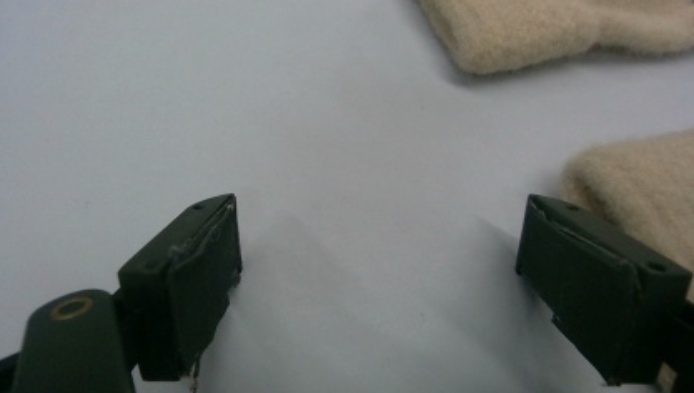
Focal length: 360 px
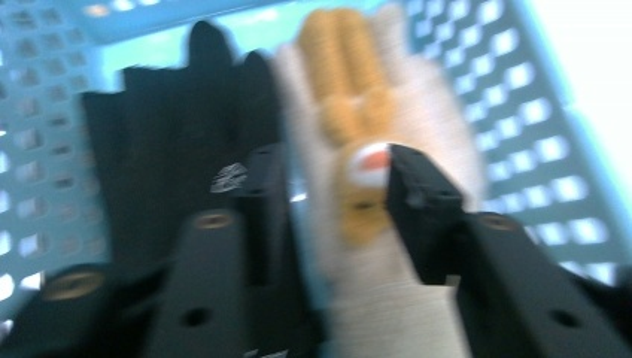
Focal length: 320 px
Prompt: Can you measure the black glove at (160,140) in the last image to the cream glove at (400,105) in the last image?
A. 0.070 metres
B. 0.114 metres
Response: B

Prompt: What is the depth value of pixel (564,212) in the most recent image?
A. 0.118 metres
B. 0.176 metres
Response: A

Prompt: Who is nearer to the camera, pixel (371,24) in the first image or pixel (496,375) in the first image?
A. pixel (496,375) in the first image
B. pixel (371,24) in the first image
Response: A

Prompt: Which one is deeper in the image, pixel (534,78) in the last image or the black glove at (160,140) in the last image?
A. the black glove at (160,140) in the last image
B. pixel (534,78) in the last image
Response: A

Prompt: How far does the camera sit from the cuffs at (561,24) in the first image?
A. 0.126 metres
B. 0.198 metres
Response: A

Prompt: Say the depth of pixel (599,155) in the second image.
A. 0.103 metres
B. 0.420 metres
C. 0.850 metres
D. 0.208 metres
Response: A

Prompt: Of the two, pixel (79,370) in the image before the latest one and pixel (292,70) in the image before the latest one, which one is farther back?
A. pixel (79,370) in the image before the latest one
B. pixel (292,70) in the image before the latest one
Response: B

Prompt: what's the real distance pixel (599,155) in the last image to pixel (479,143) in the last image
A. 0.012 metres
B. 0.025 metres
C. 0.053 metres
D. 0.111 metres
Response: C

